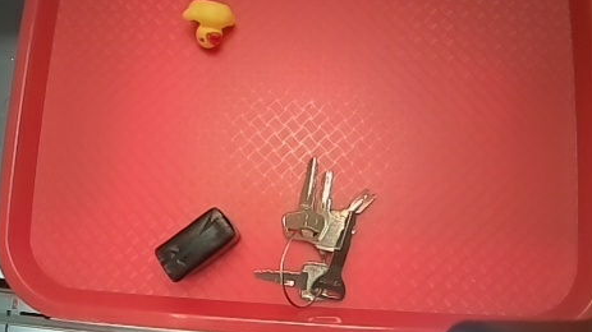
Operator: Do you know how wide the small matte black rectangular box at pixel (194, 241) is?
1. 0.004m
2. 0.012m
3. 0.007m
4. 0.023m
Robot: 4.
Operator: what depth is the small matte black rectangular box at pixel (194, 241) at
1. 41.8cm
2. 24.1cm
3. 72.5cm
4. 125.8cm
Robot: 2.
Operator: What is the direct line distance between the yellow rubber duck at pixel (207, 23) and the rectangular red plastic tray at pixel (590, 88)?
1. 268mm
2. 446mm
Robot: 1.
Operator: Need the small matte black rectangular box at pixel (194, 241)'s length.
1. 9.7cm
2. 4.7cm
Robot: 2.
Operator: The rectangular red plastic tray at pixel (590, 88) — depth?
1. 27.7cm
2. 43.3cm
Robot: 1.
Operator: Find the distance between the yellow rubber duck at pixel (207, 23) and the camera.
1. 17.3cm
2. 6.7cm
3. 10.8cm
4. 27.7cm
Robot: 4.
